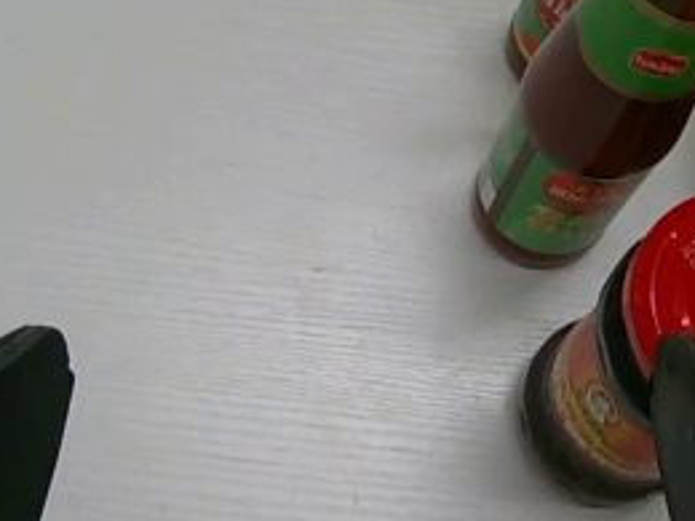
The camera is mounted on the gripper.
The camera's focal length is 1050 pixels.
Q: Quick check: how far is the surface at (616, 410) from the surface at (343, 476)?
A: 0.114 metres
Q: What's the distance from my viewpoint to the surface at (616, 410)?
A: 0.290 metres
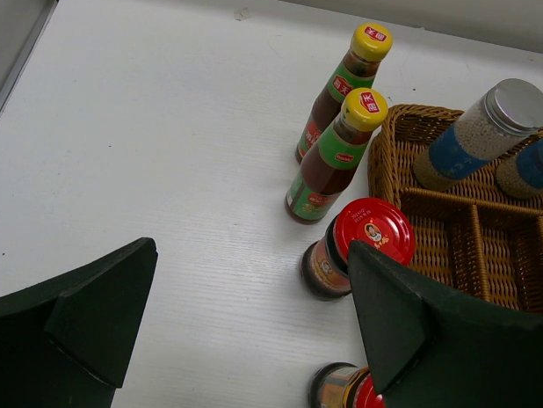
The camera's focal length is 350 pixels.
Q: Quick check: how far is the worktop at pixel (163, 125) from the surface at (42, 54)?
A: 0.201 metres
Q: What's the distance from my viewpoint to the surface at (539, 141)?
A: 0.415 metres
